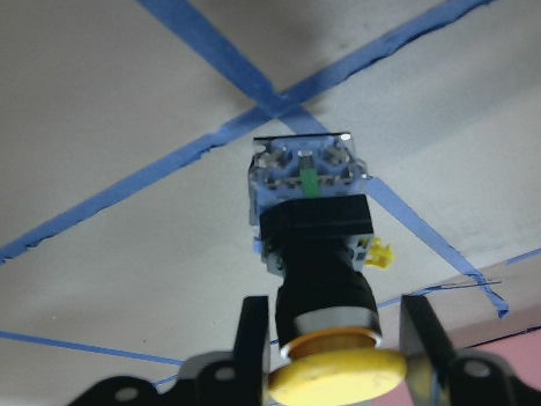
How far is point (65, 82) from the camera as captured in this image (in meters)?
0.161

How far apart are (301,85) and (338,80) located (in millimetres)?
12

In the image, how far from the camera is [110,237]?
248 millimetres

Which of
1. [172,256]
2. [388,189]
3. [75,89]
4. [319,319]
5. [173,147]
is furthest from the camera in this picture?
[172,256]

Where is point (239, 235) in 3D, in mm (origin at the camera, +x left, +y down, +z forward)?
(15, 16, 264)

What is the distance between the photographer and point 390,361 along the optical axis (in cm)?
13.7

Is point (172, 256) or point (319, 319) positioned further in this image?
point (172, 256)

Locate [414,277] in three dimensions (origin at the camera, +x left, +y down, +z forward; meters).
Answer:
(-0.095, 0.049, 0.354)

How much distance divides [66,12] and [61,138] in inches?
2.12

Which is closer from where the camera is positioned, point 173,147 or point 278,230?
point 278,230

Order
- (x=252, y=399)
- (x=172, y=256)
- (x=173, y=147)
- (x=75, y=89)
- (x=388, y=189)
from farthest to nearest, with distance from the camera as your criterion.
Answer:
(x=172, y=256) > (x=388, y=189) > (x=173, y=147) > (x=75, y=89) > (x=252, y=399)

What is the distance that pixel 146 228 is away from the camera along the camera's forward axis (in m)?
0.245

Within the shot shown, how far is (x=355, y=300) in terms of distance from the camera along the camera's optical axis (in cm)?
13.8

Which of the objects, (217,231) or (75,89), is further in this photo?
(217,231)

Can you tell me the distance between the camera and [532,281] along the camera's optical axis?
1.326 feet

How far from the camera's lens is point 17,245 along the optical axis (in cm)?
24.2

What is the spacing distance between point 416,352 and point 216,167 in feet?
0.357

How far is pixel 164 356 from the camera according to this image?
0.427 meters

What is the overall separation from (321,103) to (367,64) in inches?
0.86

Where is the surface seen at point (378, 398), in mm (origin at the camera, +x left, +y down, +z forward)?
(-119, 215, 595)

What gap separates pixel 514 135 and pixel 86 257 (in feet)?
0.659

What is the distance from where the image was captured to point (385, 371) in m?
0.136

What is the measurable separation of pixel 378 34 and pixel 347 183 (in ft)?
0.153
